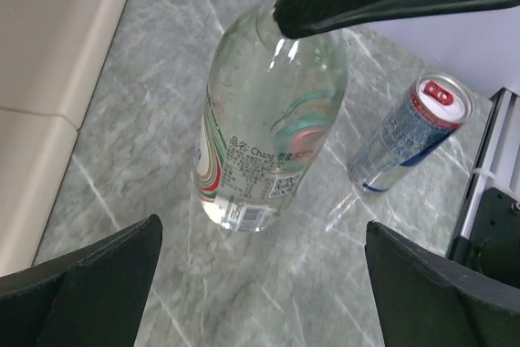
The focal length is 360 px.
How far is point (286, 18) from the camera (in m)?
0.12
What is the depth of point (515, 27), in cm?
45.7
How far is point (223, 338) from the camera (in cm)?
29.2
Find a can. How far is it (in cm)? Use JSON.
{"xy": [434, 108], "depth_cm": 27.4}
